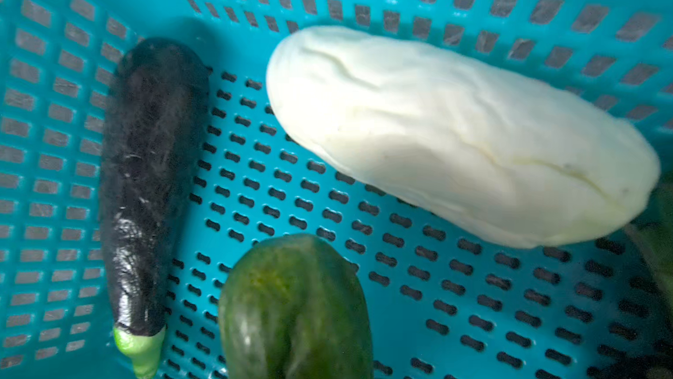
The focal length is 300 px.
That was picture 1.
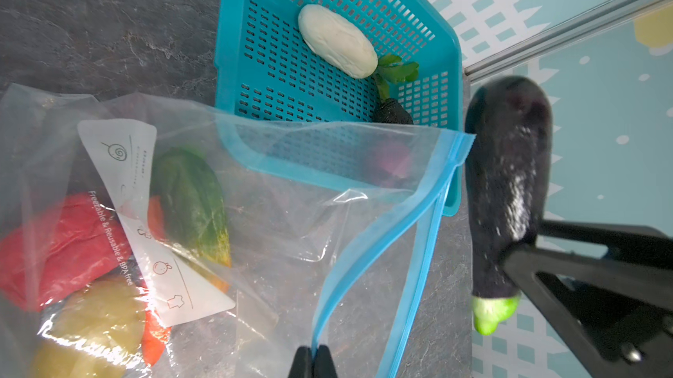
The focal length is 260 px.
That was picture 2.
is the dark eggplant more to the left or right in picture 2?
right
